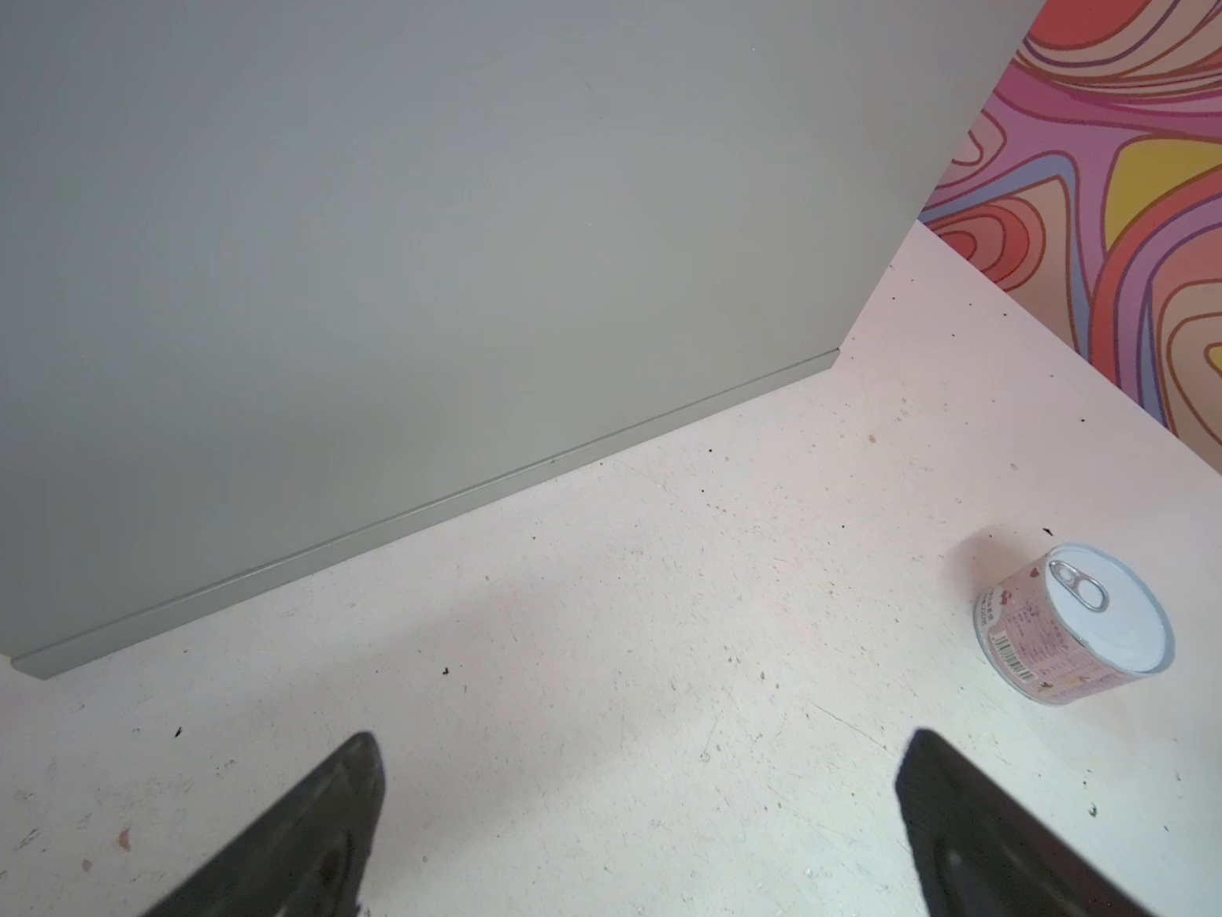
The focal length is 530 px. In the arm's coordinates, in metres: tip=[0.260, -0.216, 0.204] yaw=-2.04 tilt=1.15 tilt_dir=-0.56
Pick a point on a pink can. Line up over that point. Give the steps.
Pink can: at (1073, 625)
Where the gripper would land: (554, 862)
Error right in the picture ≈ 0.270 m
Error up in the picture ≈ 0.095 m
Picture right, in the arm's axes = (cos(yaw), sin(yaw)) = (cos(-2.04), sin(-2.04)) = (-0.452, -0.892)
Picture up, in the arm's axes = (-sin(yaw), cos(yaw)) = (0.892, -0.452)
Move = error right × picture right + error up × picture up = 0.270 × (-0.452, -0.892) + 0.095 × (0.892, -0.452) = (-0.037, -0.284) m
Goal = tip + move = (0.260, -0.216) + (-0.037, -0.284) = (0.223, -0.500) m
Length of the move = √((-0.037)² + (-0.284)²) = 0.286 m
Lined up before moving (within 0.02 m)? 0.286 ≥ 0.02, so no
